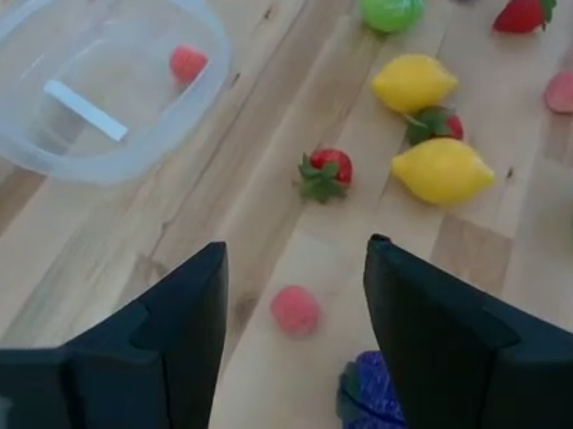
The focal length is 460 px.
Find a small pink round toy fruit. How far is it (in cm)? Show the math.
Position in the image: (294, 304)
Edges: (284, 289), (308, 333)
Size in pixels = √((308 − 284)² + (333 − 289)²) = 50 px
Real size ≈ 2.9 cm
Distance = focal length × real size / size in pixels = 460 × 2.9 / 50 = 26.7 cm
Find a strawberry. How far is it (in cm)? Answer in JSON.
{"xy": [525, 14], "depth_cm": 36.5}
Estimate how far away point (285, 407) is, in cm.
25.5
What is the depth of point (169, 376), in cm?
6.0
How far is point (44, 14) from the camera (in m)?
0.357
